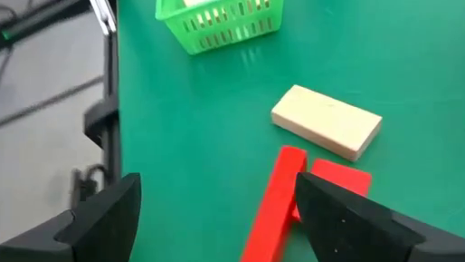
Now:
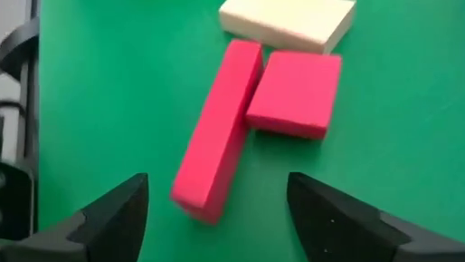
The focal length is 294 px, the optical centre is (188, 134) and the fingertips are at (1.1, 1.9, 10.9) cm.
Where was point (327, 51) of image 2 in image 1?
[358, 155]
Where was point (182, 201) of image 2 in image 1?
out of view
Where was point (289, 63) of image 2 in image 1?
[328, 169]
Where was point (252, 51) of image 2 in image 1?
[300, 157]
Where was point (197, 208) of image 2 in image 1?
out of view
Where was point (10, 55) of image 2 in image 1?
[93, 126]
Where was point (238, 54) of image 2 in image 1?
[288, 158]
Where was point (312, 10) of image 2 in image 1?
[346, 121]
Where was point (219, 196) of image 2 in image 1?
out of view
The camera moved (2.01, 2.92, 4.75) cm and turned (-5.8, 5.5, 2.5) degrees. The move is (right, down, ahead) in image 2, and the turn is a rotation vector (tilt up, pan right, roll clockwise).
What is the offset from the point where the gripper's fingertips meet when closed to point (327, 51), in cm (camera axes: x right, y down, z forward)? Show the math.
Match in image 1: (358, 155)
Lens distortion: small
With the camera's turn undone = (358, 155) rotated by (5.8, -5.5, -2.5) degrees = (322, 118)
Shift in y = 118 − 51 = 67 px
Pixels from centre = 118 − 134 = -16 px
Depth = (focal length × move down − pixels from centre × move ahead) / shift = (294 × 2.92 − (-16) × 4.75) / 67 = (858.48 − (-76)) / 67 = 934.48 / 67 = 13.9 cm
Right of the camera = (x − centre x) × depth / focal length = (327 − 188) × 13.9 / 294 = 6.6 cm
Down from the camera = (y − centre y) × depth / focal length = (51 − 134) × 13.9 / 294 = -3.9 cm
From the fingertips = (right, down, depth) − fingertips = (6.6, -3.9, 13.9) − (1.1, 1.9, 10.9) = (5.5, -5.8, 3.0) cm
Between the fingers? no
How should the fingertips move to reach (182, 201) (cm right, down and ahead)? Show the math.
Match in image 1: out of view, so can't triangulate
Depth by eye ≈ 10.5 cm
Right of the camera = (x − centre x) × depth / focal length = (182 − 188) × 10.5 / 294 = -0.2 cm
Down from the camera = (y − centre y) × depth / focal length = (201 − 134) × 10.5 / 294 = 2.4 cm
From the fingertips = (right, down, depth) − fingertips = (-0.2, 2.4, 10.5) − (1.1, 1.9, 10.9) = (-1.3, 0.5, -0.4) cm
Between the fingers? yes
